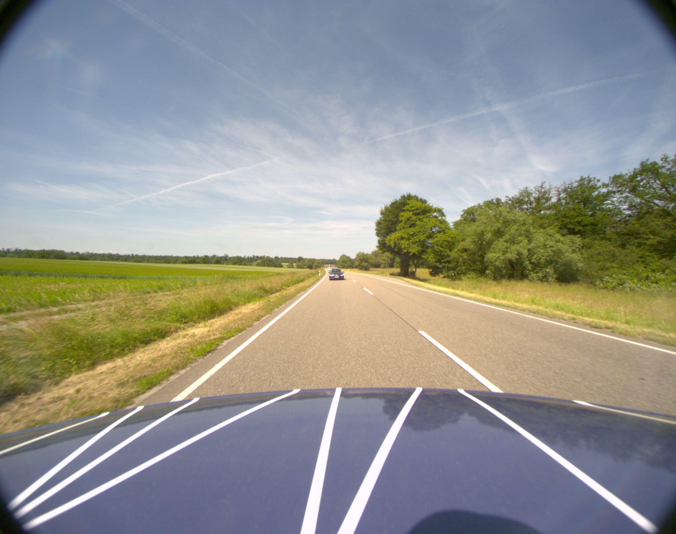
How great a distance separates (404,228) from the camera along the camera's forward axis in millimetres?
33805

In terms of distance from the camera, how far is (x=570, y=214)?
41726 millimetres

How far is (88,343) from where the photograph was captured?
442cm

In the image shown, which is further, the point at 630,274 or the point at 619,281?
the point at 630,274

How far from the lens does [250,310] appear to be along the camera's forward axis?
9638 mm

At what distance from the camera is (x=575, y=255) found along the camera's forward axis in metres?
31.9

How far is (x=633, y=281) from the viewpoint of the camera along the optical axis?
27.4 metres

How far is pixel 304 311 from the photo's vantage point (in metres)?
9.14

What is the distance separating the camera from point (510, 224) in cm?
3424

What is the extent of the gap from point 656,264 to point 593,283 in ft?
20.3

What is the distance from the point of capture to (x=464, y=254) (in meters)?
43.4

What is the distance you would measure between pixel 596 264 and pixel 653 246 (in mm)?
8909

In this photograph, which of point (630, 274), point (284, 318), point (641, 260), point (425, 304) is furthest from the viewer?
point (641, 260)

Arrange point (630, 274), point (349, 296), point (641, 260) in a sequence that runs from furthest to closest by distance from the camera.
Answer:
point (641, 260) → point (630, 274) → point (349, 296)

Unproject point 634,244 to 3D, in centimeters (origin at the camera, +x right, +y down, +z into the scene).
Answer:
(4223, -355, 3400)

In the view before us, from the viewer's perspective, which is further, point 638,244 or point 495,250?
point 638,244

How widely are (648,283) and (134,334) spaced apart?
4494 centimetres

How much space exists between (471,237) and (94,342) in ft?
143

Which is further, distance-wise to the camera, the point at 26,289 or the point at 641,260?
the point at 641,260

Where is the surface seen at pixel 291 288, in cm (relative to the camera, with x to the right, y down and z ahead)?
(-403, 156, 1998)

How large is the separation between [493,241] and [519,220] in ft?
17.2

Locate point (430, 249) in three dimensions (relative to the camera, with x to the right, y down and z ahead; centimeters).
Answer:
(1207, -270, 3143)

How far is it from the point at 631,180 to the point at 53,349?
213 feet
